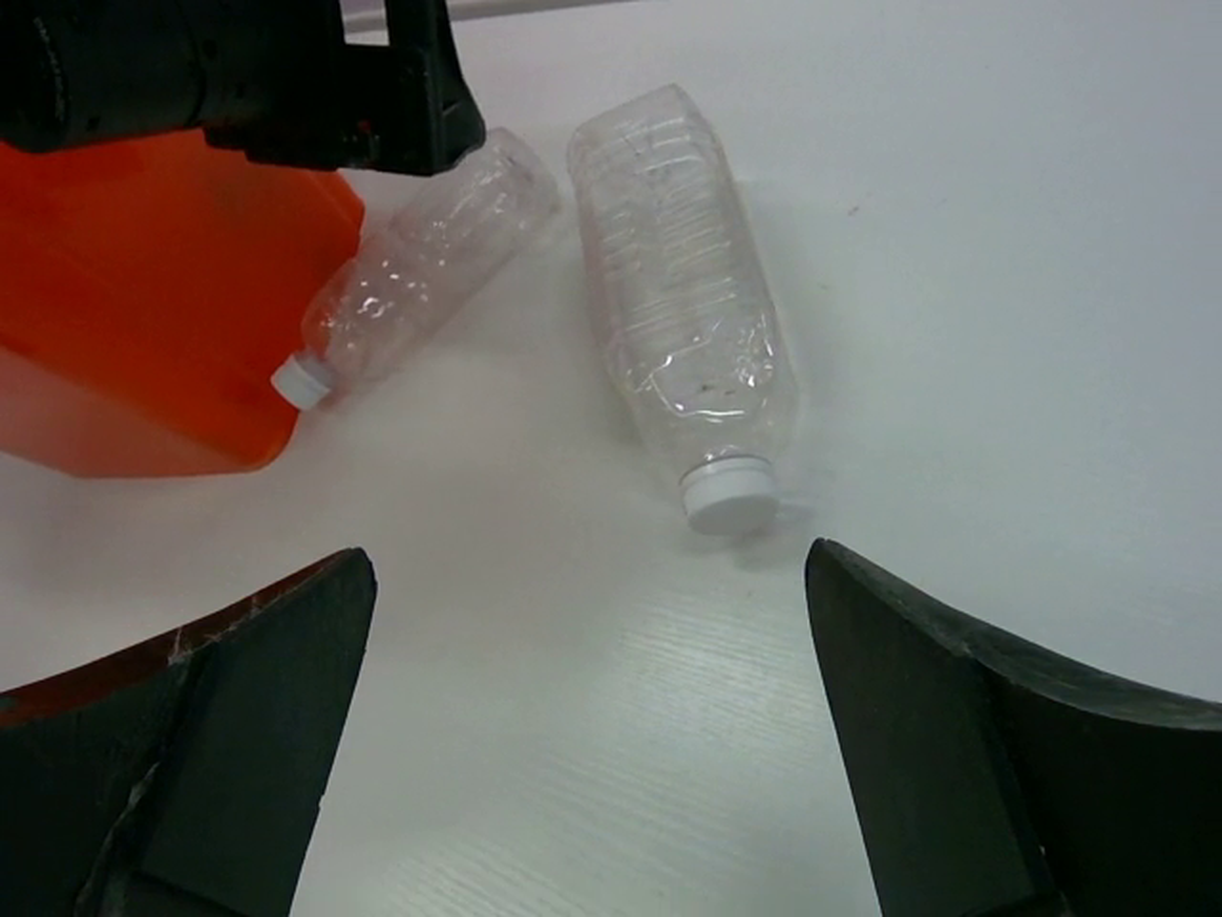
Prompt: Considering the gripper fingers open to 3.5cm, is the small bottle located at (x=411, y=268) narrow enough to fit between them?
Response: Nope.

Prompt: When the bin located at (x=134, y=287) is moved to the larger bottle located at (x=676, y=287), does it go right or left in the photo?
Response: Right.

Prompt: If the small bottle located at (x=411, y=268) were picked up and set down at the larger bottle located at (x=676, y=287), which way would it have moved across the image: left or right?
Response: Right.

